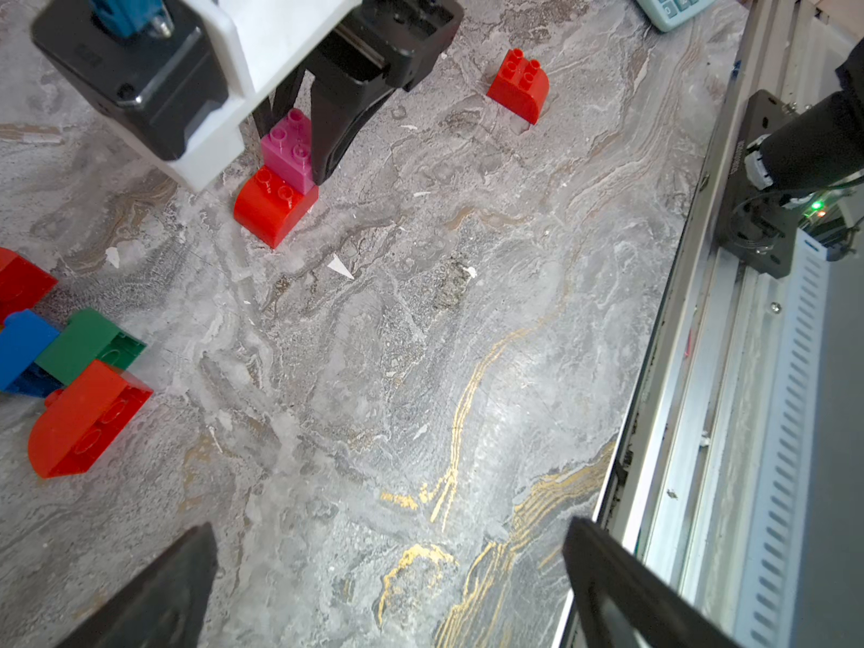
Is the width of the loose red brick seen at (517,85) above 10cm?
No

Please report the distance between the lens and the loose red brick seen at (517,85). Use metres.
That's 0.288m.

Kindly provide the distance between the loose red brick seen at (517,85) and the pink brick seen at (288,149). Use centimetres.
Just about 20.1cm.

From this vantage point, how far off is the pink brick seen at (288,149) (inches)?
I'd estimate 7.9in.

